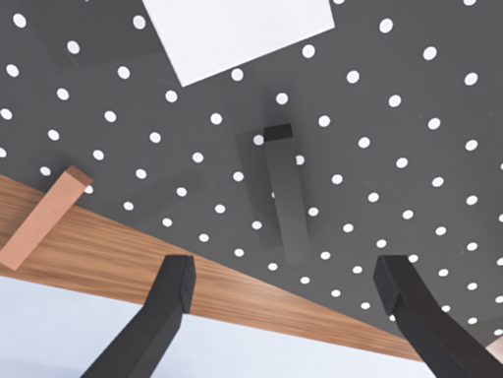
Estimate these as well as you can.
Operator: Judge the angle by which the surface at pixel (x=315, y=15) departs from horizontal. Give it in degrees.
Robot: 0°
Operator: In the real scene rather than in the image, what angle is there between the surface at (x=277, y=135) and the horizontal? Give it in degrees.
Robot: 89°
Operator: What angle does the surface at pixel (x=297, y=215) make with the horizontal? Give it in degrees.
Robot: 0°
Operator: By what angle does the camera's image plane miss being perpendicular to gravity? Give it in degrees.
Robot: 30°
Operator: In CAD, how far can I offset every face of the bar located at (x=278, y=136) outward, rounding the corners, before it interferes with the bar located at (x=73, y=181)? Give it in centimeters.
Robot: 13 centimetres
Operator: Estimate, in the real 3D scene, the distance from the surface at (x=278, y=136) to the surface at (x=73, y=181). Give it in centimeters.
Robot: 15 centimetres
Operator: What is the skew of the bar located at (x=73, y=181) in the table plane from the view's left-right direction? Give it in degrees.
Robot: 45°
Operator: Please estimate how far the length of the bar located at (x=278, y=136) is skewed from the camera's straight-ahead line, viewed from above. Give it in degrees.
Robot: 15°
